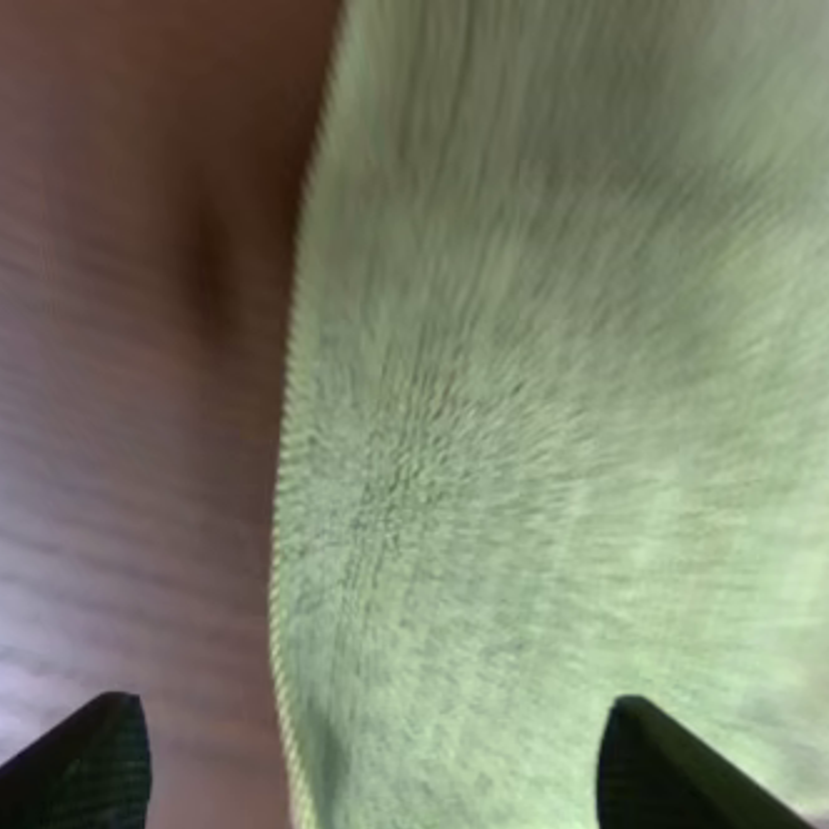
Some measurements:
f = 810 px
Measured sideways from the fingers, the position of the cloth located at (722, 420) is 3.2 inches right.
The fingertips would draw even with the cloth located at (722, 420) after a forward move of 3.9 inches.
